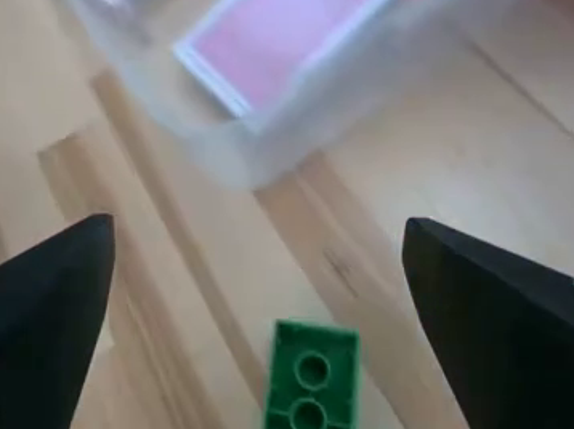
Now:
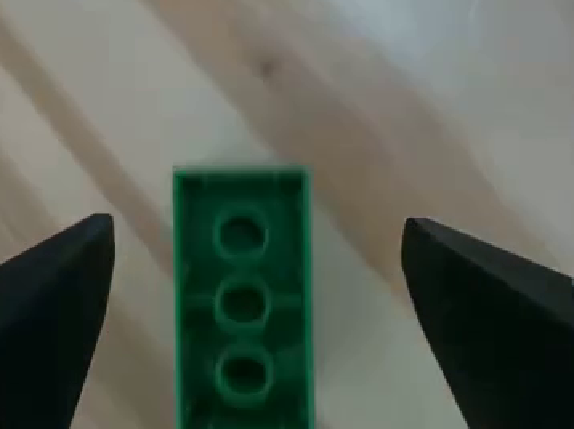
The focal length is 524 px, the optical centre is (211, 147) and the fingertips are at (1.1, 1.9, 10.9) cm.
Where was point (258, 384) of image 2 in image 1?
out of view
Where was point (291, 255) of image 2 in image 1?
[344, 390]
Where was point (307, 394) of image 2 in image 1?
out of view
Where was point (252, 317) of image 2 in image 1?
[314, 428]
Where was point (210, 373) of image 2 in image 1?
out of view
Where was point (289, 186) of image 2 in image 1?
[347, 341]
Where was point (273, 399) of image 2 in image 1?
out of view
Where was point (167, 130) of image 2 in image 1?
[271, 298]
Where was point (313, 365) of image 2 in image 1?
out of view
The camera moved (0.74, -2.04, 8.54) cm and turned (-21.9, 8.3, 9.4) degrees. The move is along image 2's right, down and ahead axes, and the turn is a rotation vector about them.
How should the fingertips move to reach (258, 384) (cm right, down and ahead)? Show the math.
Same point in image 1: out of view, so can't triangulate
Depth by eye ≈ 11.8 cm
Right of the camera = (x - centre x) × depth / focal length = (258 - 211) × 11.8 / 524 = 1.1 cm
Down from the camera = (y - centre y) × depth / focal length = (384 - 147) × 11.8 / 524 = 5.3 cm
From the fingertips = (right, down, depth) - fingertips = (1.1, 5.3, 11.8) - (1.1, 1.9, 10.9) = (0.0, 3.4, 0.9) cm
Is that point where the fingertips would close? no
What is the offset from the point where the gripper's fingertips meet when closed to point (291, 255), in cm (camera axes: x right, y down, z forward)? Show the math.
Same point in image 1: (344, 390)
Lens distortion: small
Without the rotation = (344, 390) rotated by (21.9, -8.3, -9.4) degrees = (275, 156)
Shift in y = 156 - 255 = -99 px
Pixels from centre = 156 - 147 = 9 px
Depth = (focal length × move down - pixels from centre × move ahead) / shift = (524 × (-2.04) - 9 × 8.54) / (-99) = (-1068.96 - 76.86) / (-99) = -1145.82 / (-99) = 11.6 cm
Right of the camera = (x - centre x) × depth / focal length = (291 - 211) × 11.6 / 524 = 1.8 cm
Down from the camera = (y - centre y) × depth / focal length = (255 - 147) × 11.6 / 524 = 2.4 cm
From the fingertips = (right, down, depth) - fingertips = (1.8, 2.4, 11.6) - (1.1, 1.9, 10.9) = (0.7, 0.5, 0.7) cm
Is that point where the fingertips would close? yes
